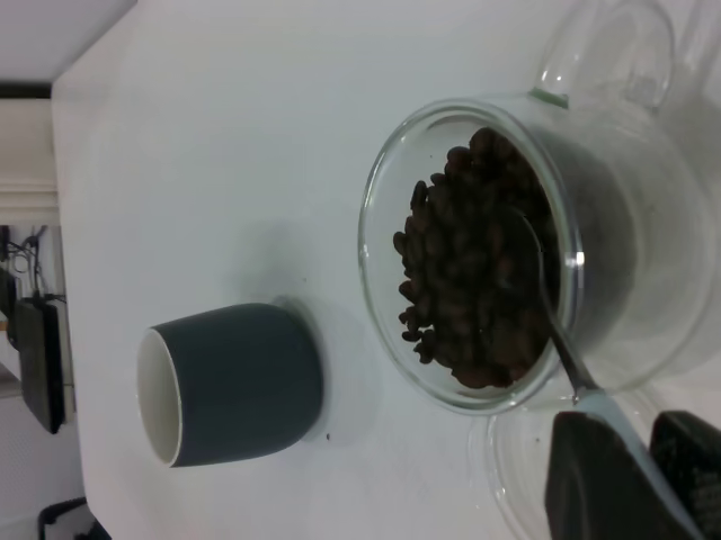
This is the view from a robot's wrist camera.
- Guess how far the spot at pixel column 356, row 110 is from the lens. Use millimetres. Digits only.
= 352
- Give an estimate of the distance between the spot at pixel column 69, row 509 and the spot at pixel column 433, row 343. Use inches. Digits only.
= 110.5
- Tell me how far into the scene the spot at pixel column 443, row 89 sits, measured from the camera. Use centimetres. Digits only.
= 29.8
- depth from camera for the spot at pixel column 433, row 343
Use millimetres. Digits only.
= 210
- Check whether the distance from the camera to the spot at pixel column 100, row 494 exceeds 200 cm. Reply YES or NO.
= NO.
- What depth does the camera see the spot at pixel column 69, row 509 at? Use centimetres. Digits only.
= 263.6
